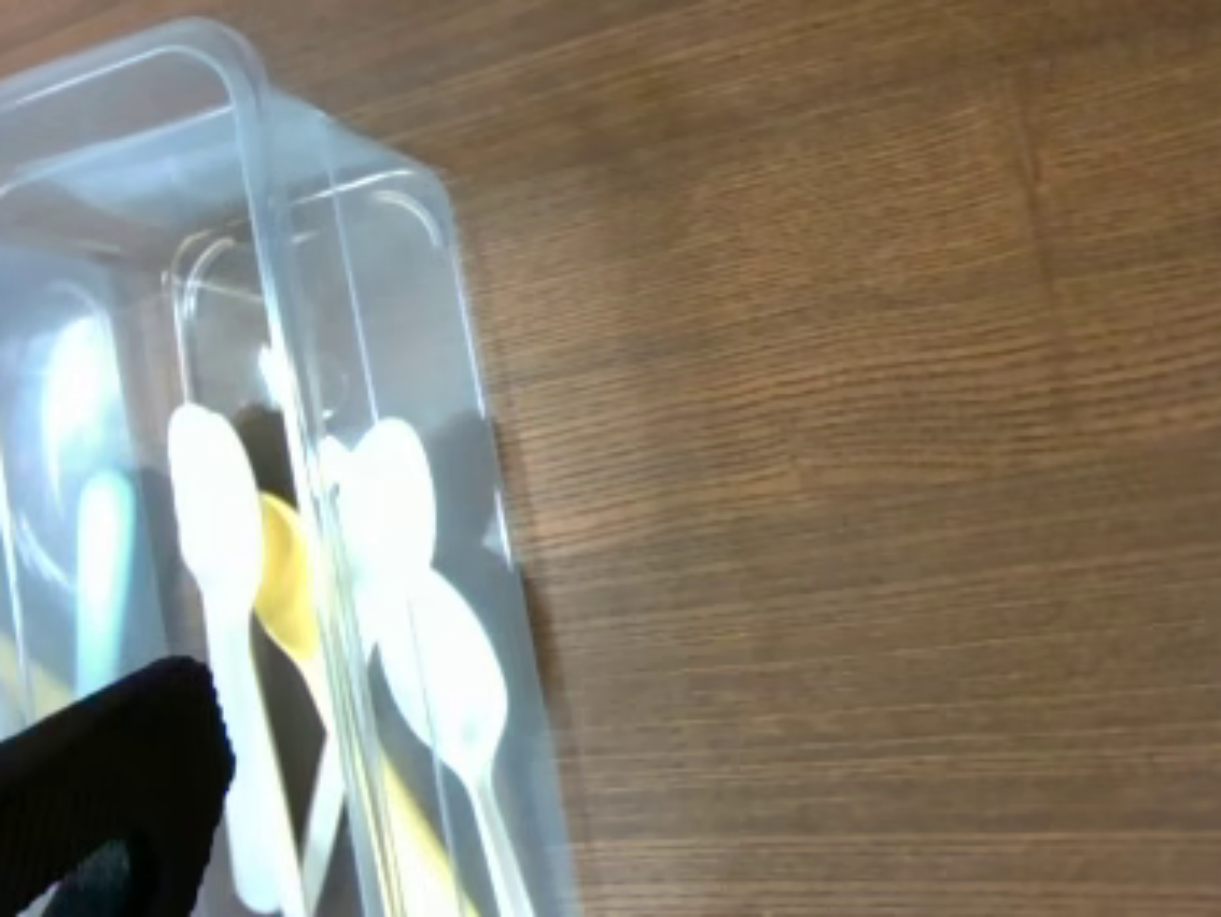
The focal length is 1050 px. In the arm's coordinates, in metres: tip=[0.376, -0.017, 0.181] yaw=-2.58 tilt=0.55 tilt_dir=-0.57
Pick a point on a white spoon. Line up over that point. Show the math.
White spoon: at (205, 450)
Where the gripper would land: (912, 507)
Gap right in the picture ≈ -0.216 m
Gap up in the picture ≈ 0.011 m
Picture right, in the arm's axes = (cos(yaw), sin(yaw)) = (cos(-2.58), sin(-2.58)) = (-0.846, -0.533)
Picture up, in the arm's axes = (-sin(yaw), cos(yaw)) = (0.533, -0.846)
Move = gap right × picture right + gap up × picture up = -0.216 × (-0.846, -0.533) + 0.011 × (0.533, -0.846) = (0.189, 0.106) m
New position = tip + move = (0.376, -0.017) + (0.189, 0.106) = (0.565, 0.089) m
Length of the move = √(0.189² + 0.106²) = 0.217 m
Lined up to begin with (within 0.02 m)? 0.217 ≥ 0.02, so no
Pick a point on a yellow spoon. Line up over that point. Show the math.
Yellow spoon: at (282, 608)
Where the gripper would land: (912, 507)
Gap right in the picture ≈ -0.190 m
Gap up in the picture ≈ -0.037 m
Picture right, in the arm's axes = (cos(yaw), sin(yaw)) = (cos(-2.58), sin(-2.58)) = (-0.846, -0.533)
Picture up, in the arm's axes = (-sin(yaw), cos(yaw)) = (0.533, -0.846)
Move = gap right × picture right + gap up × picture up = -0.190 × (-0.846, -0.533) + (-0.037) × (0.533, -0.846) = (0.141, 0.133) m
New position = tip + move = (0.376, -0.017) + (0.141, 0.133) = (0.517, 0.116) m
Length of the move = √(0.141² + 0.133²) = 0.194 m
Lined up to begin with (within 0.02 m)? 0.194 ≥ 0.02, so no
